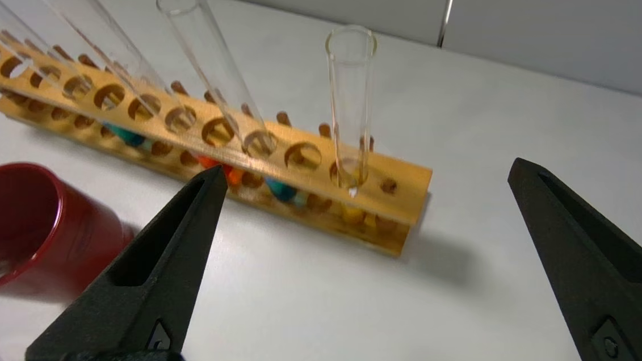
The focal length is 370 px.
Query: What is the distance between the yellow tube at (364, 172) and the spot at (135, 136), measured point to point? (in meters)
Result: 0.224 m
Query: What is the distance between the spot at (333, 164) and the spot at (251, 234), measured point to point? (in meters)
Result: 0.114 m
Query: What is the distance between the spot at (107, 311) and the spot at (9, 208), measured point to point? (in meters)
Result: 0.257 m
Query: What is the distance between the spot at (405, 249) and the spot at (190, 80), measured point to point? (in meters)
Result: 0.270 m
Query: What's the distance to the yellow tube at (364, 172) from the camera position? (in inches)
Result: 8.1 in
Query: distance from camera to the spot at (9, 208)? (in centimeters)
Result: 26.3 cm
